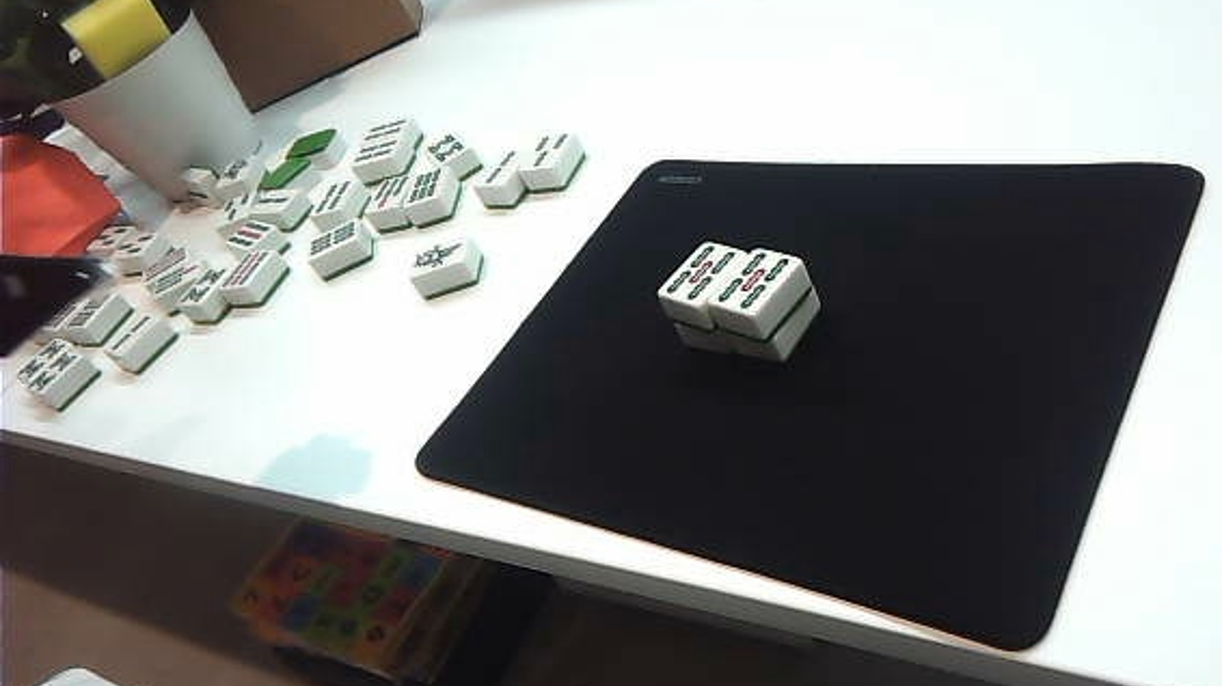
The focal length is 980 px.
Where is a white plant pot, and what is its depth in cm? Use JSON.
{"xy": [169, 113], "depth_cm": 92.0}
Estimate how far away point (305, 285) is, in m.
0.773
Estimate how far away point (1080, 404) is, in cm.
43.1
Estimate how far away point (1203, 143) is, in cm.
51.9
